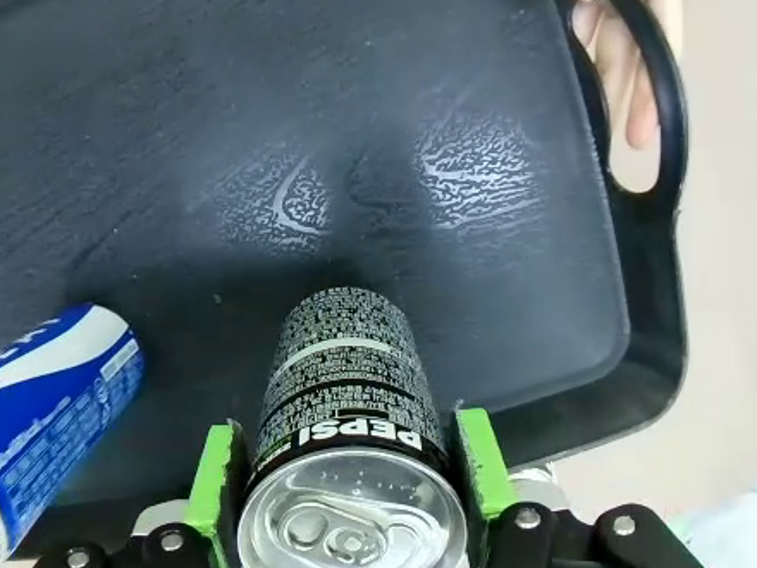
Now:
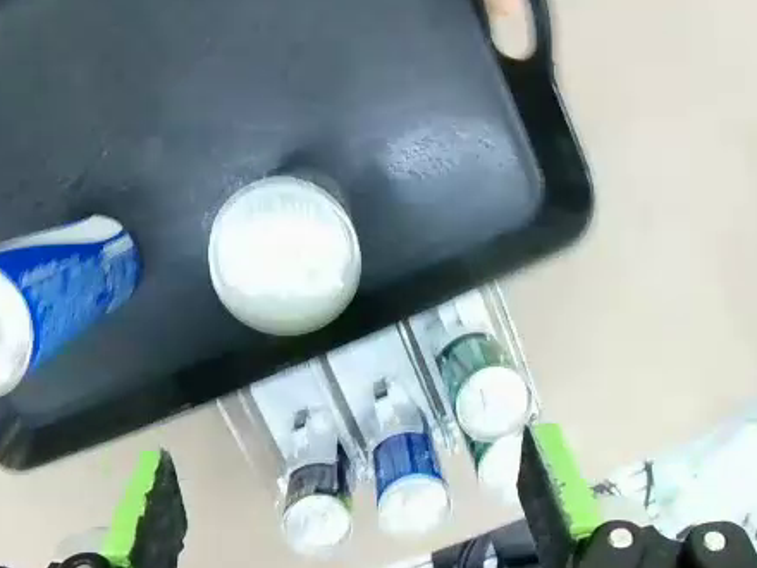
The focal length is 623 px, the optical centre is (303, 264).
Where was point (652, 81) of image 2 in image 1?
[717, 143]
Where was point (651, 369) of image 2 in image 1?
[667, 445]
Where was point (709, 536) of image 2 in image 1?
on the gripper
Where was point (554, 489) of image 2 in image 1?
on the gripper
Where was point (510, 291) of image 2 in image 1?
hidden
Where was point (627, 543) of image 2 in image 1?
on the gripper
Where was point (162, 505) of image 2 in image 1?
on the gripper
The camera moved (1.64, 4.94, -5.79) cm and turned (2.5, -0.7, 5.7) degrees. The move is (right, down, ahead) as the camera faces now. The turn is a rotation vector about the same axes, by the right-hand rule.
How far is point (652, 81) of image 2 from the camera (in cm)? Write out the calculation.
Match in image 1: (717, 143)
Lens distortion: too large to triangulate
Estimated depth ~ 46.5 cm
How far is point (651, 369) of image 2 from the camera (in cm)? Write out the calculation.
Match in image 1: (667, 445)
Lens distortion: too large to triangulate
Estimated depth ~ 51.7 cm
